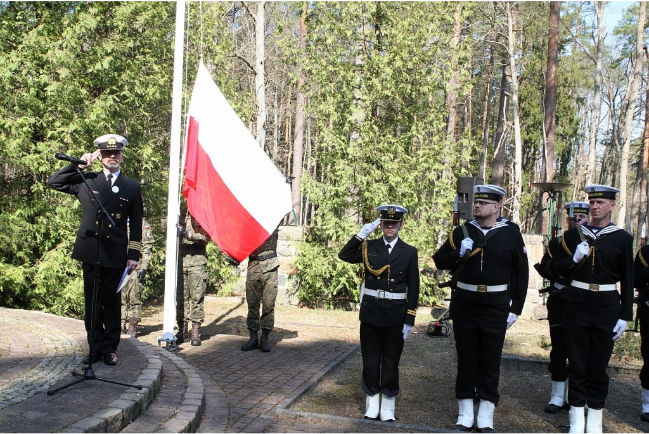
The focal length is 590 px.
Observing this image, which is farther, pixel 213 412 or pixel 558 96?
pixel 558 96

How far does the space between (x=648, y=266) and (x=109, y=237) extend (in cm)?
561

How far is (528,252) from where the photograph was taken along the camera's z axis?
13.2m

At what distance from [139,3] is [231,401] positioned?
8.59 meters

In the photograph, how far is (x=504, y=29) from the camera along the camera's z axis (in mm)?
21281

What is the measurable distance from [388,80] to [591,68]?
28.0m

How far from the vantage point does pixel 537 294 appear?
42.8ft

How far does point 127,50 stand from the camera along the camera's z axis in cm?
1162

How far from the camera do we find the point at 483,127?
1545 inches

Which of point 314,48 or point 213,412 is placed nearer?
point 213,412

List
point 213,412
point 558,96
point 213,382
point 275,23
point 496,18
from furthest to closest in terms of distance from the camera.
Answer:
point 558,96
point 275,23
point 496,18
point 213,382
point 213,412

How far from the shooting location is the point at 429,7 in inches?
534

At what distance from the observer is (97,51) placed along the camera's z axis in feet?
36.0

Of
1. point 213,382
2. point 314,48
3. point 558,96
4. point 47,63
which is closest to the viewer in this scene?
point 213,382

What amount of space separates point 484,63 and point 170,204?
83.2 ft

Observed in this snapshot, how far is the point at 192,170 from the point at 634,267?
17.6 feet

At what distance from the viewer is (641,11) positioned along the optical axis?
23.8 m

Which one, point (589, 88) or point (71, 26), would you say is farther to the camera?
point (589, 88)

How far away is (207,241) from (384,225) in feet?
12.1

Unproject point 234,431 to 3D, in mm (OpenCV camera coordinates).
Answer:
(-792, 1892, 5223)

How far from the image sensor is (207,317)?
11.6 metres

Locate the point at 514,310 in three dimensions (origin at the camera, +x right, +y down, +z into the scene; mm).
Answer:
(1748, 858, 5445)

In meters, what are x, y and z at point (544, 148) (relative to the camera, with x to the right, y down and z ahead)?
(9.86, -3.07, 26.55)
